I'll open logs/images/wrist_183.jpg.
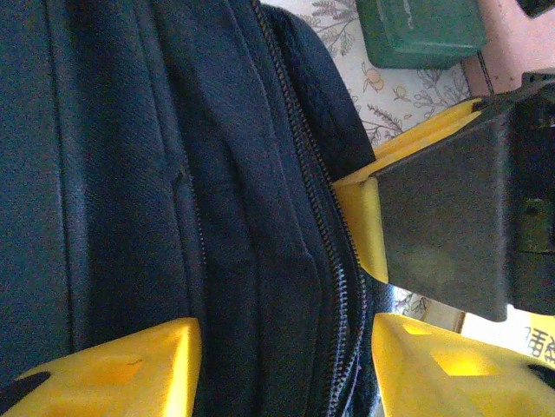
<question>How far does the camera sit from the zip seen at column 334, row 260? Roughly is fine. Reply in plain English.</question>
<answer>Its depth is about 0.09 m.</answer>
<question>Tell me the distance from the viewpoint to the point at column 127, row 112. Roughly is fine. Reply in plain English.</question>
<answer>Its depth is about 0.09 m.</answer>
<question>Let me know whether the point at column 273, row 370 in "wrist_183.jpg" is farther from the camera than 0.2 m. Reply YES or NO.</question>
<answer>NO.</answer>
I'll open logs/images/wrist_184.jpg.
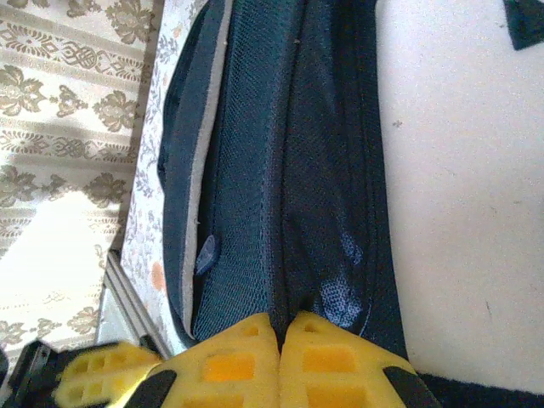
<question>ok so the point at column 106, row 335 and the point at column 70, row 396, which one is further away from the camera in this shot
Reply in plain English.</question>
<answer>The point at column 106, row 335, by depth.</answer>
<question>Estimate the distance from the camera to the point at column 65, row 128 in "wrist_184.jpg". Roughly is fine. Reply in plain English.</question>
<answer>Somewhere near 0.51 m.</answer>
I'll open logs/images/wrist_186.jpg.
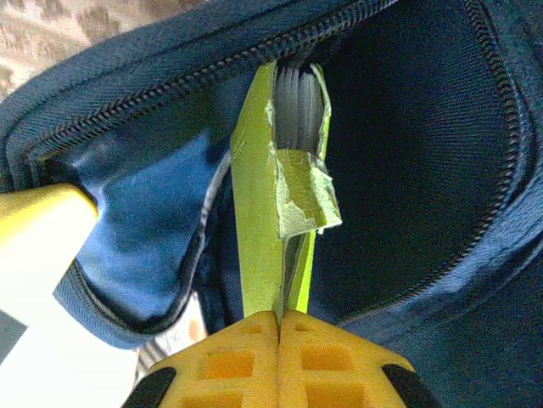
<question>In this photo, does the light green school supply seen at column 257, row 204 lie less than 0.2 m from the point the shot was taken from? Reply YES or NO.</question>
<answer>YES.</answer>
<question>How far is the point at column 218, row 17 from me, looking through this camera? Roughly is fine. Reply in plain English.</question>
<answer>0.08 m or so.</answer>
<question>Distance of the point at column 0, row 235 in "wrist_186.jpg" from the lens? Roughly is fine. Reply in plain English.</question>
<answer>About 0.09 m.</answer>
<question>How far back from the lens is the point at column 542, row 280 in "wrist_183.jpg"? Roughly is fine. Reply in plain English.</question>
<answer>0.09 m.</answer>
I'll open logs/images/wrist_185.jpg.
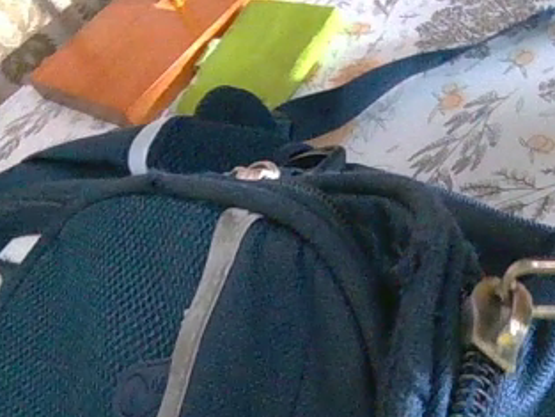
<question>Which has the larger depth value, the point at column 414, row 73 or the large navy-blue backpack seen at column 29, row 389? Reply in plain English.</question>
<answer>I think the point at column 414, row 73.</answer>
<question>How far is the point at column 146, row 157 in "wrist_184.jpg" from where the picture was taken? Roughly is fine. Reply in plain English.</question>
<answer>The camera is 0.50 m from the point at column 146, row 157 in "wrist_184.jpg".</answer>
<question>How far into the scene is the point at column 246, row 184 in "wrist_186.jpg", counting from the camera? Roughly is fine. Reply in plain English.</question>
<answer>Somewhere near 0.12 m.</answer>
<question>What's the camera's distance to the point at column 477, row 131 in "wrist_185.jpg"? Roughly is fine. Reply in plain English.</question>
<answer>0.35 m.</answer>
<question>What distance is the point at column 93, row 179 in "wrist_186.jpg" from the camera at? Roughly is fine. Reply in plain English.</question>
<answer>0.11 m, roughly.</answer>
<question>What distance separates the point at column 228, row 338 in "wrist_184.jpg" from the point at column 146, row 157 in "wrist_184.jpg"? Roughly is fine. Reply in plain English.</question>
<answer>It comes to 0.47 m.</answer>
